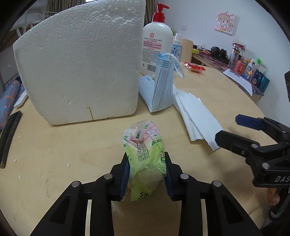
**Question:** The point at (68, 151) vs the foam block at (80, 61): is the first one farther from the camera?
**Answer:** Yes.

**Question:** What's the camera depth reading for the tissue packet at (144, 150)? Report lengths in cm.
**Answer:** Seen from the camera, the tissue packet at (144, 150) lies at a depth of 10.5cm.

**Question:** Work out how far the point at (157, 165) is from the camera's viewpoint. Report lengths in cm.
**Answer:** Looking through the camera, the point at (157, 165) is about 9.3cm away.

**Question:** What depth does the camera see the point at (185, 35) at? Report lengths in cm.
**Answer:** The point at (185, 35) sits 134.0cm from the camera.

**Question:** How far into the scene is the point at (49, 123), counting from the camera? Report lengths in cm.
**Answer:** The distance from the camera to the point at (49, 123) is 13.7cm.

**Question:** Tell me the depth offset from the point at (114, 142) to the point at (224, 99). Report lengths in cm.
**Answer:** Behind the point at (114, 142), at a greater camera distance, sits the point at (224, 99), by 11.0cm.

